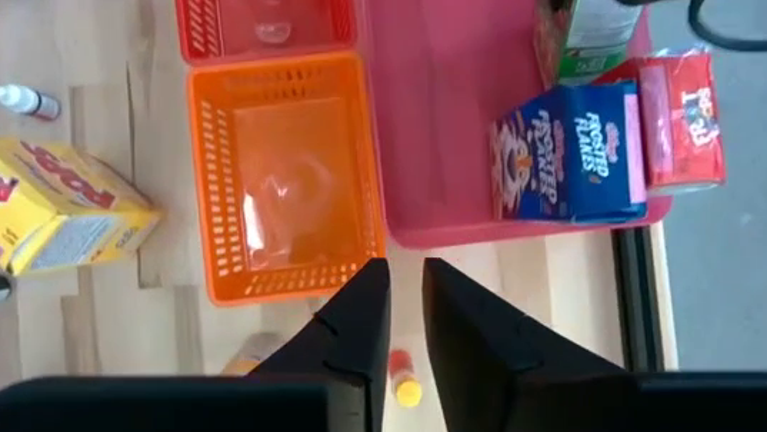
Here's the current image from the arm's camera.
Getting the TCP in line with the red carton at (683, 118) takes 14.6 centimetres right and 1.5 centimetres up.
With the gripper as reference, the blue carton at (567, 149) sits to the right.
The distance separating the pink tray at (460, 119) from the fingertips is 26.9 centimetres.
